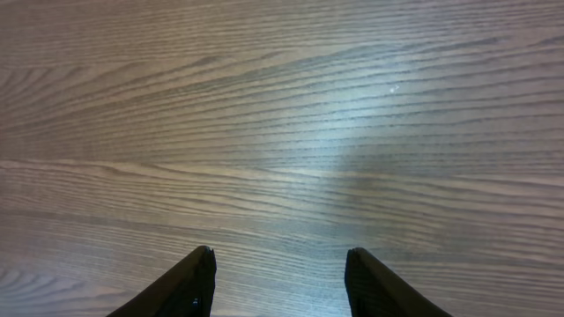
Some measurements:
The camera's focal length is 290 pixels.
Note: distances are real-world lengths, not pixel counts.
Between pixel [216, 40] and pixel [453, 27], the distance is 22.7 cm.
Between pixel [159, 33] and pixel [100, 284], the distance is 32.7 cm.
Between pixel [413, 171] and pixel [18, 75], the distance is 50.6 cm.
